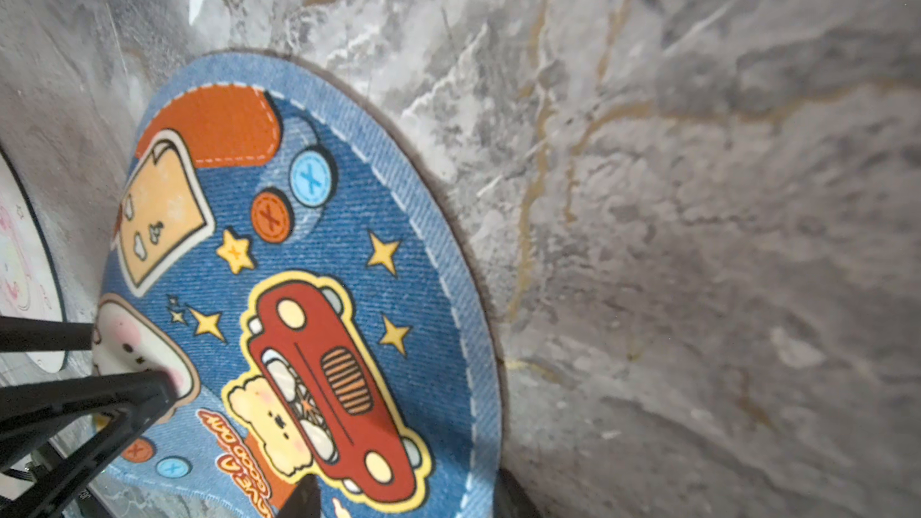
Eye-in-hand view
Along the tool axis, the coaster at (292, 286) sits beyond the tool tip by 3 centimetres.
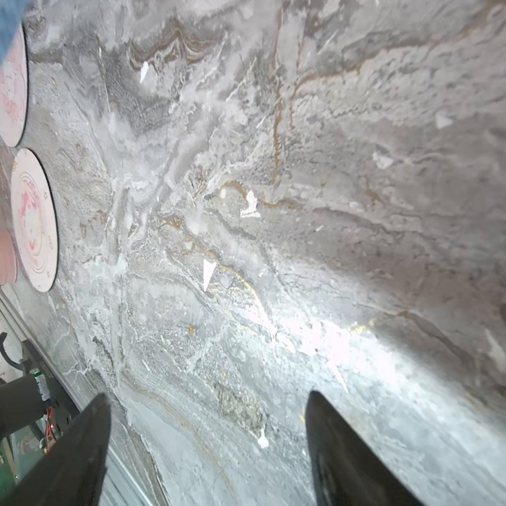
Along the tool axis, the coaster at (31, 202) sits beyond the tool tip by 31 centimetres.
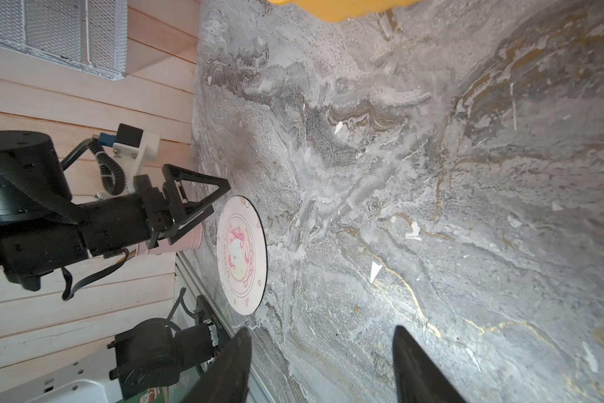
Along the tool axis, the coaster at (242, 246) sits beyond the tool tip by 26 centimetres.
